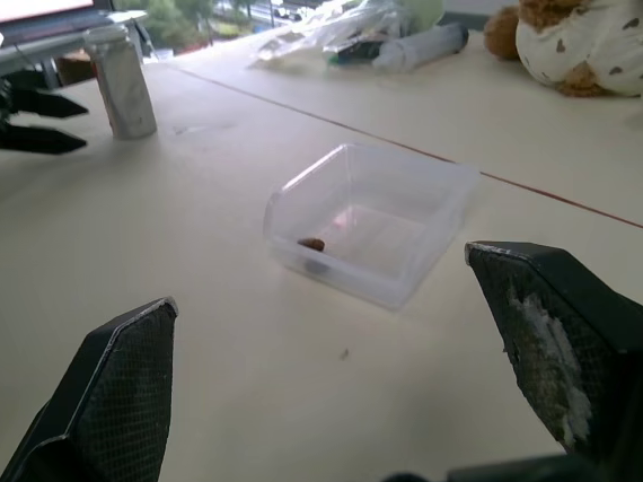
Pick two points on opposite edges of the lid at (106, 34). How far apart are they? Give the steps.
Actual span ≈ 3.8 cm
Opposite edges: (85, 38), (127, 31)
Span in the image = √((127 - 85)² + (38 - 31)²) = 43 px
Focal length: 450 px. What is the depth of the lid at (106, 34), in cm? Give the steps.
Distance from the camera = focal length × actual span / span in the image = 450 × 3.8 / 43 = 39.8 cm
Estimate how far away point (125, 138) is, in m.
0.444
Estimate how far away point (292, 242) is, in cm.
28.2
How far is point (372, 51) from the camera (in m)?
0.580
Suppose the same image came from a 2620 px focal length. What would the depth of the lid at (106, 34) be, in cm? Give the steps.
Distance from the camera = focal length × actual span / span in the image = 2620 × 3.8 / 43 = 231.5 cm
